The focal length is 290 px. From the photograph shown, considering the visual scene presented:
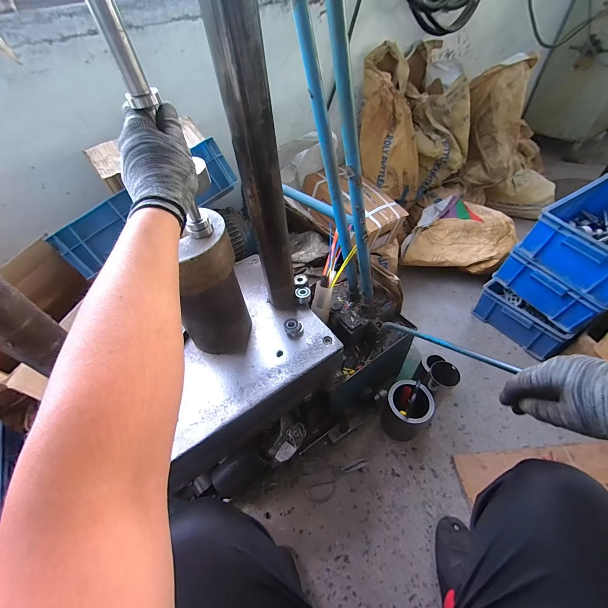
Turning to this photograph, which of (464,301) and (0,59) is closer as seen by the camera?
(0,59)

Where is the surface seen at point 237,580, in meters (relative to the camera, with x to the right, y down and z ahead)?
(-0.084, 0.349, 0.363)

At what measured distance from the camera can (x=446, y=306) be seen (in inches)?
47.68

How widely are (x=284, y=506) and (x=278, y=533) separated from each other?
2.34 inches

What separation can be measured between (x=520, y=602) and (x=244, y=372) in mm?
501

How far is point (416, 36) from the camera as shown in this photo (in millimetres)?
1159

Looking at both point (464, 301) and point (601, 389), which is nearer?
point (601, 389)

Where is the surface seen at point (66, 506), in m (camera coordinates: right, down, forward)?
(-0.129, 0.110, 0.157)

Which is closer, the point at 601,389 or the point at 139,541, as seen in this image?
the point at 139,541

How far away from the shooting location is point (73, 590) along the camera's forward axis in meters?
0.14

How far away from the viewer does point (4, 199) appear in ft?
2.45

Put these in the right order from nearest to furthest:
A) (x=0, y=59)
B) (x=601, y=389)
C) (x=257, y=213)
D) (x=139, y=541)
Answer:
(x=139, y=541) → (x=601, y=389) → (x=257, y=213) → (x=0, y=59)

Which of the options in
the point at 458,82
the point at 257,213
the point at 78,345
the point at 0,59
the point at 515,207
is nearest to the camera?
the point at 78,345

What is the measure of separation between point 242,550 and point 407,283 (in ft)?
3.70

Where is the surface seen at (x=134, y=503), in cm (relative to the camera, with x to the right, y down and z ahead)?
(-10.5, 12.4, 17.9)

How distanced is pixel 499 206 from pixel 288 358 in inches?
61.43

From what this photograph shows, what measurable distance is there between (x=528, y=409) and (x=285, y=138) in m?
1.11

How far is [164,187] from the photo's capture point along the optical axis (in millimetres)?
309

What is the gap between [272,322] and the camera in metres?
0.65

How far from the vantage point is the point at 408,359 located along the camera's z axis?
1.05 metres

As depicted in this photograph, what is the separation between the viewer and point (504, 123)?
126.4 centimetres

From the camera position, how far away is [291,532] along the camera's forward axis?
758mm

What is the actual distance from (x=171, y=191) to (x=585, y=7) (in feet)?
8.48
